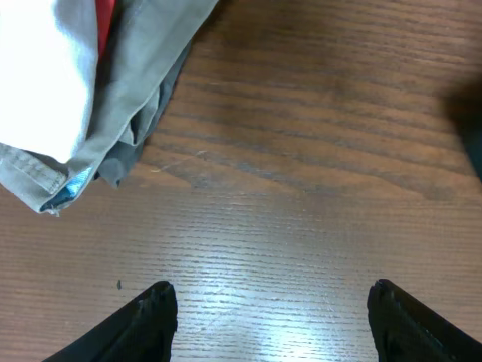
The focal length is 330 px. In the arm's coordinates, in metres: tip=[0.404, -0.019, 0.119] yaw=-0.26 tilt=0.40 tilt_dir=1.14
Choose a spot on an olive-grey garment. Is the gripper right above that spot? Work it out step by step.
Olive-grey garment: pixel (156, 24)
Where the gripper would land: (259, 219)
Gap right in the picture ≈ -0.052 m
Gap up in the picture ≈ 0.106 m
Picture right, in the arm's axes = (cos(yaw), sin(yaw)) = (cos(-0.26), sin(-0.26)) = (0.966, -0.257)
Picture up, in the arm's axes = (-sin(yaw), cos(yaw)) = (0.257, 0.966)
Move = gap right * picture right + gap up * picture up = -0.052 * (0.966, -0.257) + 0.106 * (0.257, 0.966) = (-0.023, 0.116) m
Target = tip + move = (0.404, -0.019) + (-0.023, 0.116) = (0.381, 0.097) m
Length of the move = sqrt((-0.023)^2 + 0.116^2) = 0.118 m
Lined up (within 0.02 m)? 0.118 >= 0.02, so no
